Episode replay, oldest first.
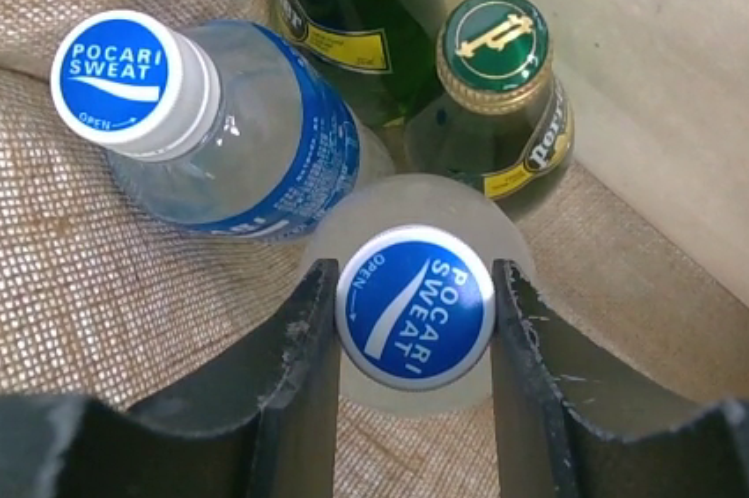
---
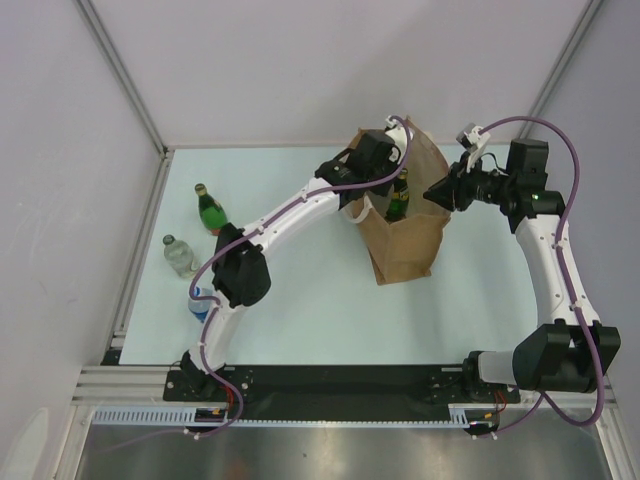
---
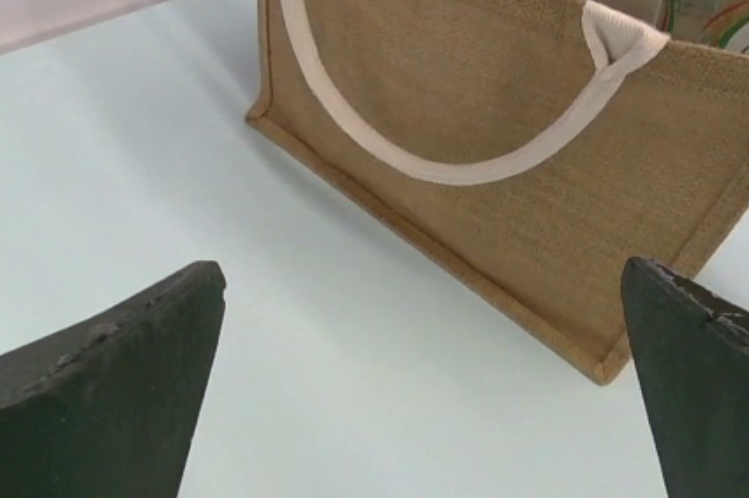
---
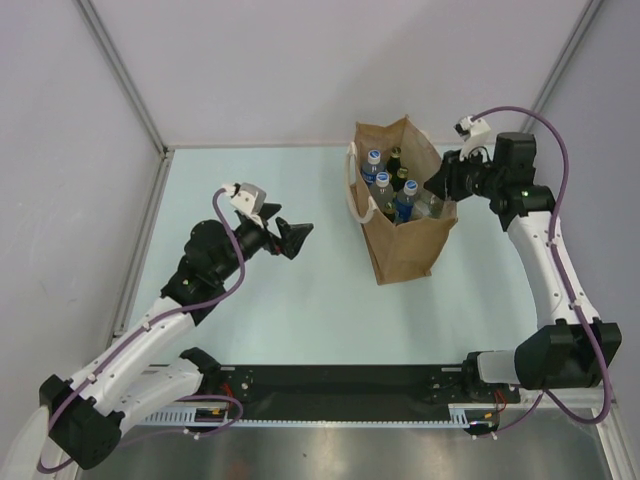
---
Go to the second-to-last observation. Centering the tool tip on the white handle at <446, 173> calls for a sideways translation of 1.2 cm to the right.
